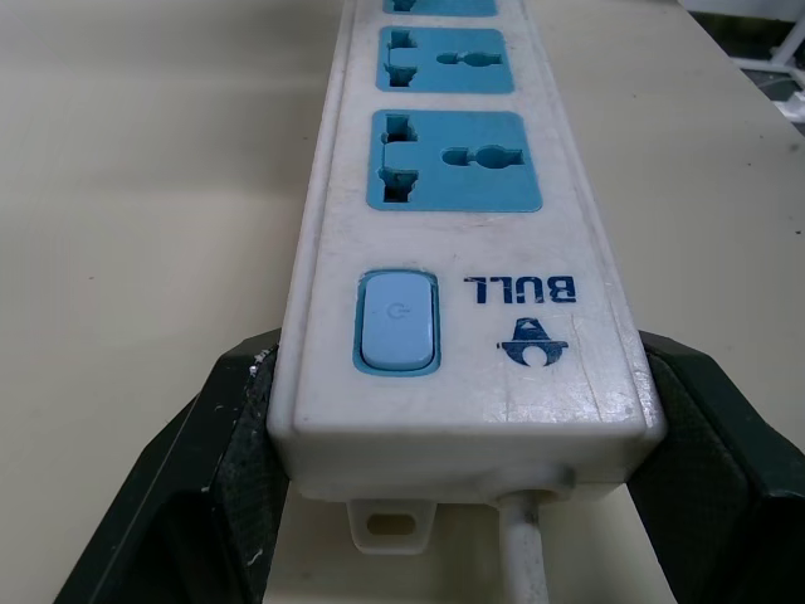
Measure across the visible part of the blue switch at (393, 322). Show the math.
Real size ~ 1.3 cm
Edges: (356, 322), (437, 322)
Apparent size = 437 - 356 = 81 px
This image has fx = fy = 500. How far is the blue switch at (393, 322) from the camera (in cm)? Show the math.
Depth = focal length * real size / apparent size = 500 * 1.3 / 81 = 8.0 cm
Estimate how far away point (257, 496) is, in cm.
6.8
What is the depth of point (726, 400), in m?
0.065
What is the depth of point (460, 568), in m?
0.089
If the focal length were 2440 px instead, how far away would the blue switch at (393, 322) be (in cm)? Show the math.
Depth = focal length * real size / apparent size = 2440 * 1.3 / 81 = 39.2 cm
